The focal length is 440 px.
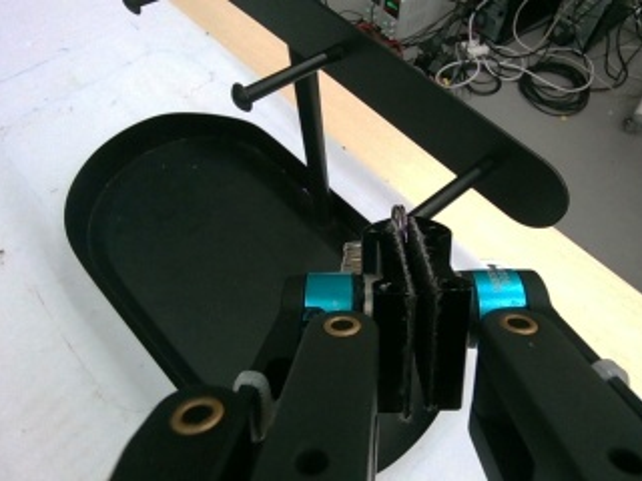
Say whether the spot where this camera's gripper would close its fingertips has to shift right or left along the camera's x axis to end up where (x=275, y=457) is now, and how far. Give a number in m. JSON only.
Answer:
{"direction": "left", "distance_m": 0.023}

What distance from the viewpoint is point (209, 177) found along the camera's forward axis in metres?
0.349

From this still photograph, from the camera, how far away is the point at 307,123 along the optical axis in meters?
0.220

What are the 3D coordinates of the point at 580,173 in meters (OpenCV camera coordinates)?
(0.749, -0.194, 1.195)

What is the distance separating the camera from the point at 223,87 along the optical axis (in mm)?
391

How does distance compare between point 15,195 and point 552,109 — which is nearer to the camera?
point 15,195

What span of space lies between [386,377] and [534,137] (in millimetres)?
1384

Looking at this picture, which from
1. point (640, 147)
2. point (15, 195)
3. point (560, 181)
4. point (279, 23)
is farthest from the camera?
point (640, 147)

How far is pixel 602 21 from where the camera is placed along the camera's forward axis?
1320 mm

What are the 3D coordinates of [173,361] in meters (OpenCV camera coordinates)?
(-0.090, 0.075, 0.277)

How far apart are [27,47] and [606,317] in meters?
0.553

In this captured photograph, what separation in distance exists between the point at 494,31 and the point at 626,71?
1.567 feet

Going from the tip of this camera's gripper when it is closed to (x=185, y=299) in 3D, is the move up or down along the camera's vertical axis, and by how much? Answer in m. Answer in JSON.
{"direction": "down", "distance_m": 0.033}

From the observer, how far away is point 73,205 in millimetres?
313

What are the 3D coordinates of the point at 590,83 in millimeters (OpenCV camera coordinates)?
(857, -501, 1311)

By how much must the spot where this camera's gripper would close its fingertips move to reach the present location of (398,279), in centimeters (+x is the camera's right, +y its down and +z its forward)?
(-0.3, 0.1, -2.5)

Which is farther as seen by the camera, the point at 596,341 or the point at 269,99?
the point at 269,99

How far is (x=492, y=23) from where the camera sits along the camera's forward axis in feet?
4.511

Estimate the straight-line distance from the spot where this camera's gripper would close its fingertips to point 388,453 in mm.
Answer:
183

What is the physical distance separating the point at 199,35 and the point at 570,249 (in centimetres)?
38.8

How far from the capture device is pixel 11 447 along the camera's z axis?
26.1 centimetres

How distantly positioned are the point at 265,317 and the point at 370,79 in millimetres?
190

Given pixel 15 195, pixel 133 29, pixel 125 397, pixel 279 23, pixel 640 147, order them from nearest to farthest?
1. pixel 279 23
2. pixel 125 397
3. pixel 15 195
4. pixel 133 29
5. pixel 640 147

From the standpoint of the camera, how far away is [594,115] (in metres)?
1.299

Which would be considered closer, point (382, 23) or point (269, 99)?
point (269, 99)

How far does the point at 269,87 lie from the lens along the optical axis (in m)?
0.138

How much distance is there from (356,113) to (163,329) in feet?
0.786
